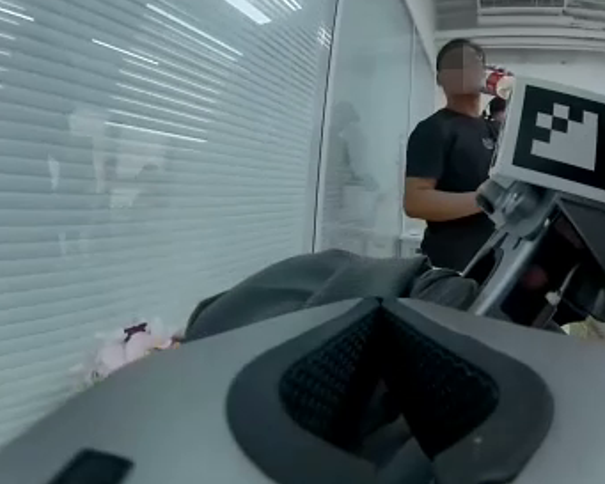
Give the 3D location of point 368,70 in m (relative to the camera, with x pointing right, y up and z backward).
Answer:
(0.261, 0.752, -0.989)

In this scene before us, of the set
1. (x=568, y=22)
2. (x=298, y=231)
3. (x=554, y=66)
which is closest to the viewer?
(x=298, y=231)

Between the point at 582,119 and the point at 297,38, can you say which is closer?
the point at 582,119

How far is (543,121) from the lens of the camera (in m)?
0.086

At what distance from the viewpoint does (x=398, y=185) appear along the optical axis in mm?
1568

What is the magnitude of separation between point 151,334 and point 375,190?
106.5 cm

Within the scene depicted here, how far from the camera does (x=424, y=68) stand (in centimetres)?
178.4

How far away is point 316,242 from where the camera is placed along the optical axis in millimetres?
918

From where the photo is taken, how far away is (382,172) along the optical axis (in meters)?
1.315

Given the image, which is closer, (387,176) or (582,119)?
(582,119)

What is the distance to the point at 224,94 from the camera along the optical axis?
21.25 inches

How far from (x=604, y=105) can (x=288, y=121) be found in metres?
0.733

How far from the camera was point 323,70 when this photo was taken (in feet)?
2.482

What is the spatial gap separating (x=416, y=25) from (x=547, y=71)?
68.68 inches

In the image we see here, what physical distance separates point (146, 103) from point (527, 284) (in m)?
0.570

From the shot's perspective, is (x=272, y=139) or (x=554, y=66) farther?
(x=554, y=66)

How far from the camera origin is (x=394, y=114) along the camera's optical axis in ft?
4.405

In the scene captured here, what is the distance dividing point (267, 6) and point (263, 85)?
8.47 inches

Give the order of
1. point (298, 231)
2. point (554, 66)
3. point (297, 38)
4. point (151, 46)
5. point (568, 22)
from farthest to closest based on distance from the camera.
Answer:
point (554, 66) > point (568, 22) > point (298, 231) > point (297, 38) > point (151, 46)

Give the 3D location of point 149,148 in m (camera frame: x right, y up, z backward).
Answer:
(-0.282, 0.152, -0.457)

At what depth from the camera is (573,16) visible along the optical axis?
1032 mm

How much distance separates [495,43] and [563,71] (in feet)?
2.837

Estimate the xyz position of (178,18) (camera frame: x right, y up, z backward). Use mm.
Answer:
(-266, 394, -395)
